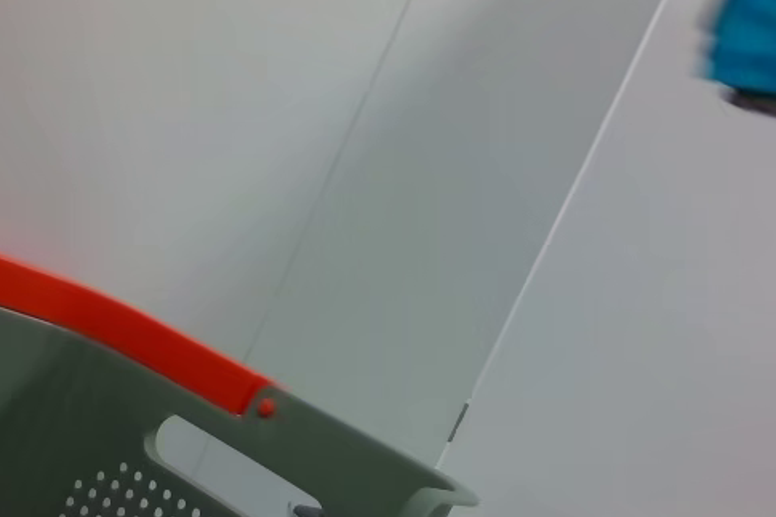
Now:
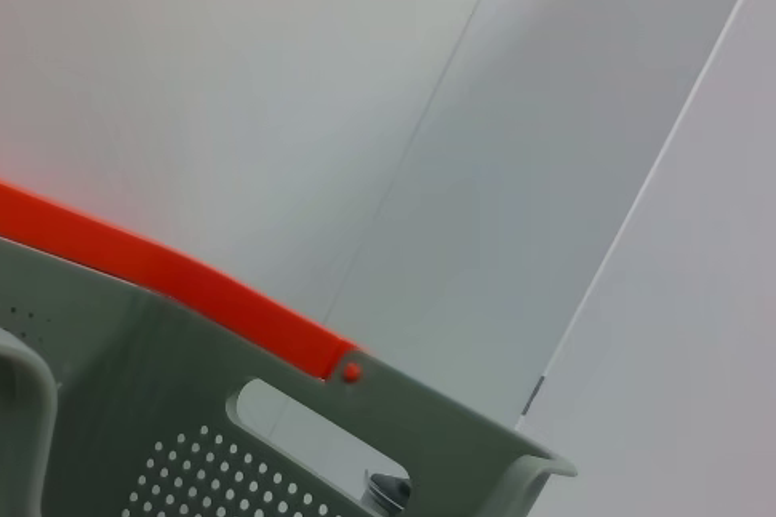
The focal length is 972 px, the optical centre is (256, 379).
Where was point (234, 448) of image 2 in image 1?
[153, 485]
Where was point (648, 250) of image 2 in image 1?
[562, 280]
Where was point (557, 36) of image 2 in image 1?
[466, 76]
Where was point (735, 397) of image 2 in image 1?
[647, 421]
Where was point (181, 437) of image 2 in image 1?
[101, 475]
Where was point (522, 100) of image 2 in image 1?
[434, 138]
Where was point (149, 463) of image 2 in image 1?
[69, 501]
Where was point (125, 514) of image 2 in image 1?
out of view
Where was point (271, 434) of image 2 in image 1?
[195, 469]
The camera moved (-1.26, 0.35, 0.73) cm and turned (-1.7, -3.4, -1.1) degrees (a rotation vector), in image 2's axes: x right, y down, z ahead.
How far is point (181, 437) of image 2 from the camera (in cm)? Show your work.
Match in image 1: (101, 475)
Lens distortion: small
With the camera's turn undone = (101, 475) rotated by (1.7, 3.4, 1.1) degrees = (158, 443)
Shift in x = 158 - 181 = -23 px
Pixels from centre = 158 - 256 = -98 px
Depth = (focal length * move right - pixels from centre * move ahead) / shift = (972 * (-1.26) - (-98) * 0.73) / (-23) = (-1224.72 - (-71.54)) / (-23) = -1153.18 / (-23) = 50.1 cm
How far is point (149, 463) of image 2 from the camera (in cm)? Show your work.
Match in image 1: (69, 501)
Lens distortion: small
With the camera's turn undone = (69, 501) rotated by (1.7, 3.4, 1.1) degrees = (127, 468)
Shift in x = 127 - 149 = -22 px
Pixels from centre = 127 - 256 = -129 px
Depth = (focal length * move right - pixels from centre * move ahead) / shift = (972 * (-1.26) - (-129) * 0.73) / (-22) = (-1224.72 - (-94.17)) / (-22) = -1130.55 / (-22) = 51.4 cm
